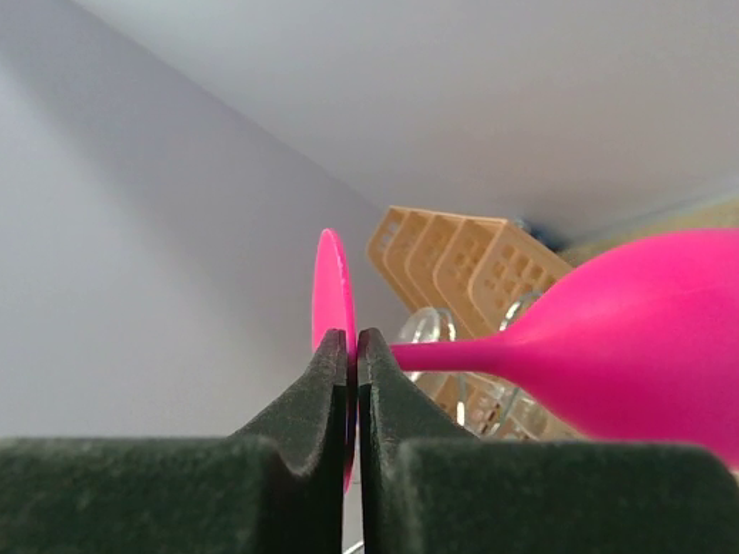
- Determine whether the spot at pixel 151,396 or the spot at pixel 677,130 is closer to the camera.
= spot at pixel 677,130
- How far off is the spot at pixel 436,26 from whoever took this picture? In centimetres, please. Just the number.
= 65.8
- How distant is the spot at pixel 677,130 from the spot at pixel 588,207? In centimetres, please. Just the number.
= 19.2
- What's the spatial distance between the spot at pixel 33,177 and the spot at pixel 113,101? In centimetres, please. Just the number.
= 16.5
